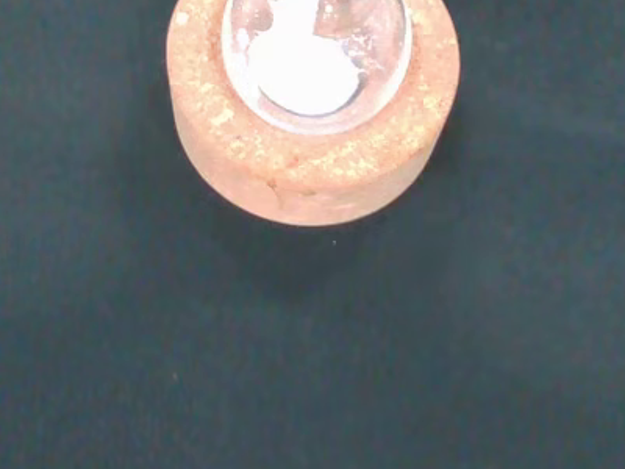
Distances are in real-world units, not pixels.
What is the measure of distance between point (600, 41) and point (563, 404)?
0.379 feet

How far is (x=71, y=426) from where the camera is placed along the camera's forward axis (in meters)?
0.245

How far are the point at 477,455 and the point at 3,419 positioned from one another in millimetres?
123

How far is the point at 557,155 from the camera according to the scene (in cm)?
28.4

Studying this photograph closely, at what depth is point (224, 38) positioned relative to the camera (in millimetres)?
250

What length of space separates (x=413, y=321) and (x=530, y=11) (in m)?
0.109

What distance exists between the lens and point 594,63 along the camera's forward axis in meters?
0.296

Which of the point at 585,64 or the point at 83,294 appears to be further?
the point at 585,64

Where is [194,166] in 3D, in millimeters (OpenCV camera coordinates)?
(-33, -19, 271)

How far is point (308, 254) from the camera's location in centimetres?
26.7

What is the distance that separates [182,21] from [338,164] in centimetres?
5.8

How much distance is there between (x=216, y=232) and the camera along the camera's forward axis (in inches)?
10.50

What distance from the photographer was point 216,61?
25.1cm

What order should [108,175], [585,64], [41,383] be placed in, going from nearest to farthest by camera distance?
[41,383] → [108,175] → [585,64]

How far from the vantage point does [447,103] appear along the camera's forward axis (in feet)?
0.840

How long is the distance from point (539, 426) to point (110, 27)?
168 mm

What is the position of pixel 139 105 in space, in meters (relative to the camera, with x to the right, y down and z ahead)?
(-0.050, -0.038, 0.279)

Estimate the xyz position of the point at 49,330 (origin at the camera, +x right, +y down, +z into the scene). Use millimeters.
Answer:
(-70, 26, 253)

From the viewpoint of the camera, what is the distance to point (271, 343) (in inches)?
10.11

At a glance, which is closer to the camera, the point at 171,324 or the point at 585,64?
the point at 171,324

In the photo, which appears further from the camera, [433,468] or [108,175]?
[108,175]

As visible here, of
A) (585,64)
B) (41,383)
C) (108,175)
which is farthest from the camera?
(585,64)
